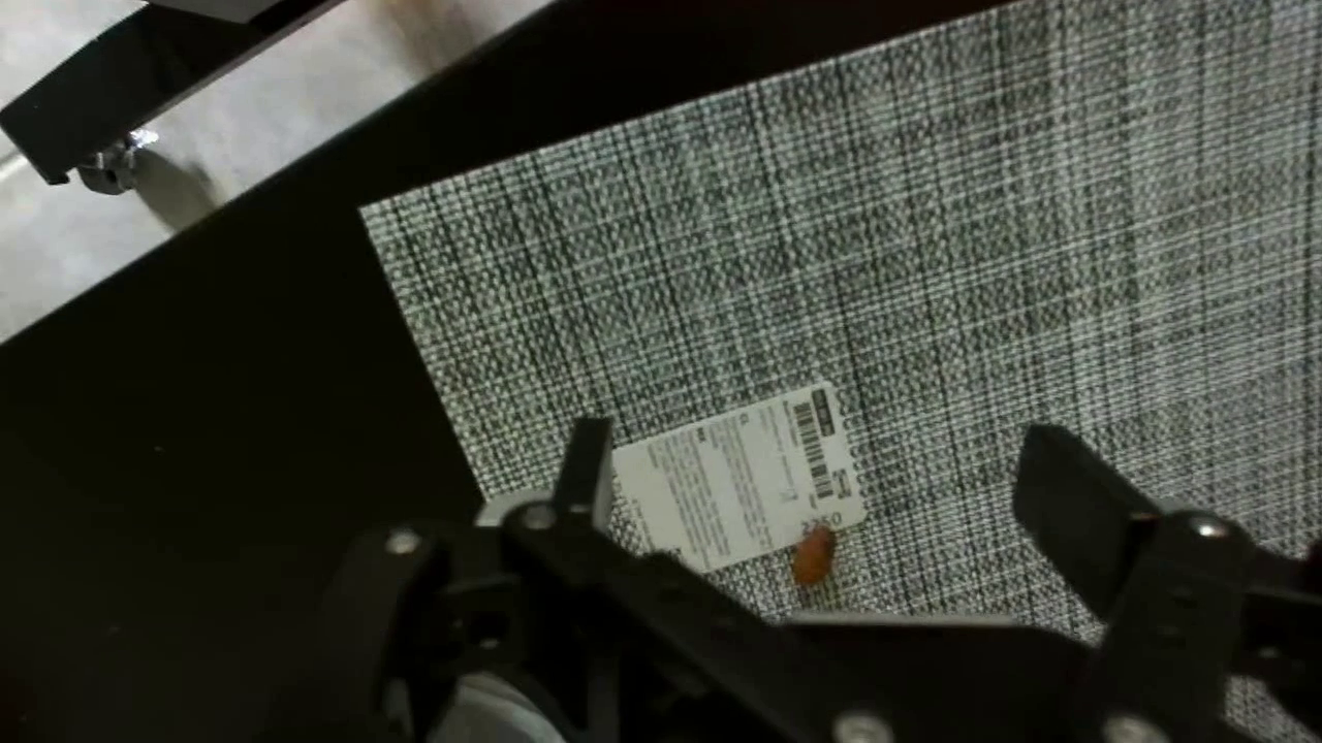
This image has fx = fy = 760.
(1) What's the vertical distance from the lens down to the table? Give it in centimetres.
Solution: 17.9 cm
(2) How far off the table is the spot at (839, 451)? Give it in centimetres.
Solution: 0.0 cm
